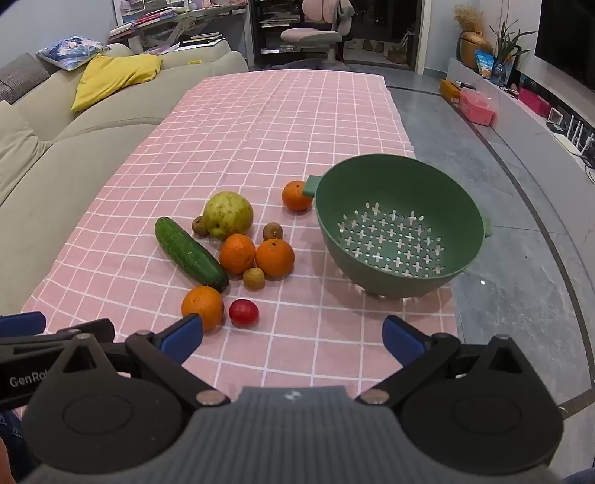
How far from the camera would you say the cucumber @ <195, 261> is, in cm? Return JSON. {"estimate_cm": 30.7}
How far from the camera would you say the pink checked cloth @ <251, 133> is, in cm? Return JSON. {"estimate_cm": 55.4}
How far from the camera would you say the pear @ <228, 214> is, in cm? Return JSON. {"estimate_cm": 32.5}
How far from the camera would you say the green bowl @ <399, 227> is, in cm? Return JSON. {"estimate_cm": 37.2}
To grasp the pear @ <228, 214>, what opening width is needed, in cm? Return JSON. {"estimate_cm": 6.2}
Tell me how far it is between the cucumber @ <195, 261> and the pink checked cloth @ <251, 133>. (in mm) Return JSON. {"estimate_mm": 361}
